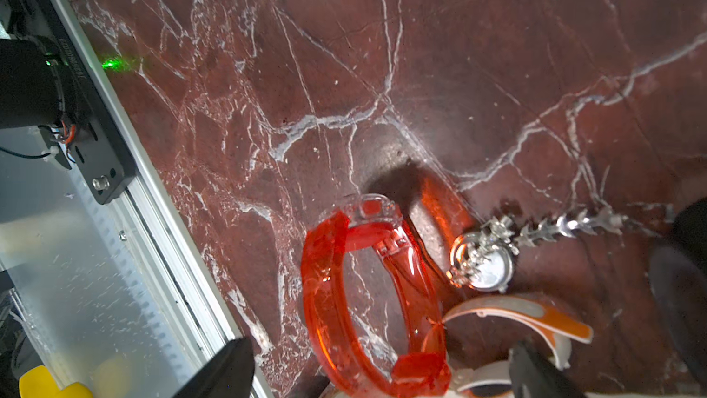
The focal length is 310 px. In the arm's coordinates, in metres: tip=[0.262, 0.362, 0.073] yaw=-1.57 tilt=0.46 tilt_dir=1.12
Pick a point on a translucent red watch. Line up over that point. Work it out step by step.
Translucent red watch: at (318, 288)
Spot straight below the gripper: (432, 254)
Offset right in the image ~ -0.028 m
Offset up in the image ~ 0.007 m (measured parallel to the ground, though from here the point appears below the landing spot)
Image right, in the arm's axes = (cos(yaw), sin(yaw)) = (cos(-1.57), sin(-1.57)) = (0.001, -1.000)
Image up, in the arm's axes = (-sin(yaw), cos(yaw)) = (1.000, 0.001)
Move = offset right * image right + offset up * image up = -0.028 * (0.001, -1.000) + 0.007 * (1.000, 0.001) = (0.007, 0.028) m
New position = tip + move = (0.262, 0.362) + (0.007, 0.028) = (0.269, 0.390) m
Distance to move = sqrt(0.007**2 + 0.028**2) = 0.029 m
Lined up already (within 0.02 m)? 0.029 >= 0.02, so no
